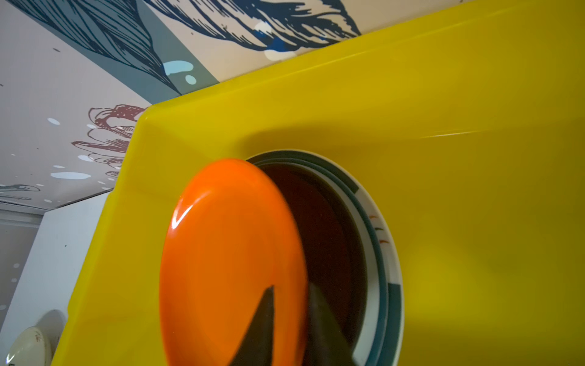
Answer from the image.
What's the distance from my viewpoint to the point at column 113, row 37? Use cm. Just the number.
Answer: 16.6
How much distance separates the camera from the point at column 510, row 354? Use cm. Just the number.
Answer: 11.7
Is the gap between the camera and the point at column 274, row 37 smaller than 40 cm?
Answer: Yes
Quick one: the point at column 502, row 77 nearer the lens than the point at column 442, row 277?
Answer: Yes
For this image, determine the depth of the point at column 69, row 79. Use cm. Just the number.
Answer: 19.7
